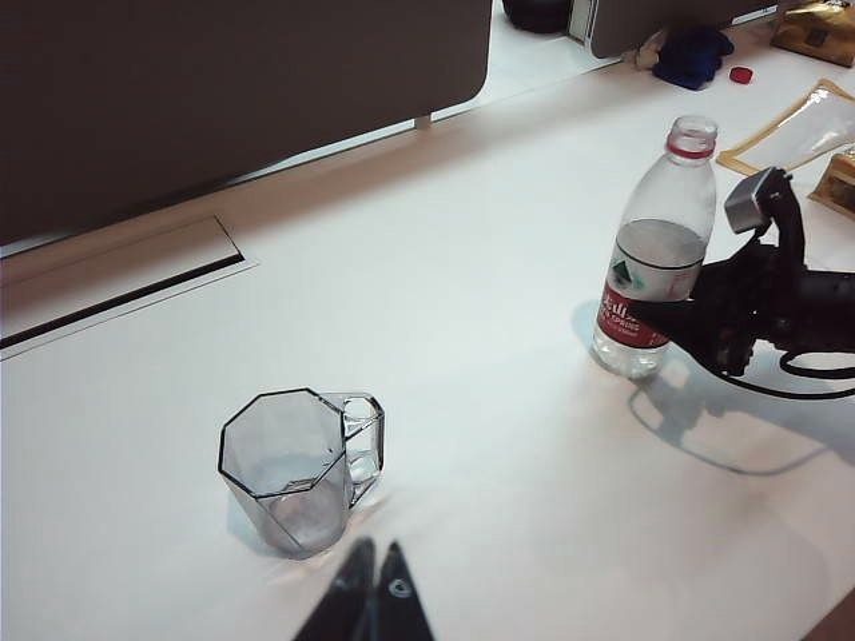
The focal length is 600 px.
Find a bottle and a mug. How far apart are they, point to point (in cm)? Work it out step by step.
Bottle: pixel (669, 214), depth ≈ 42.4 cm
Mug: pixel (301, 450), depth ≈ 45.8 cm
Offset in the image plane ≈ 31.6 cm
Depth offset = 45.8 - 42.4 = 3.4 cm
Distance = sqrt(offset in the image plane^2 + depth offset^2) = sqrt(31.6^2 + 3.4^2) = 31.8 cm
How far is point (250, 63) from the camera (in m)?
0.654
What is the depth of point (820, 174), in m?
0.787
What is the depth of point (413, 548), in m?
0.444
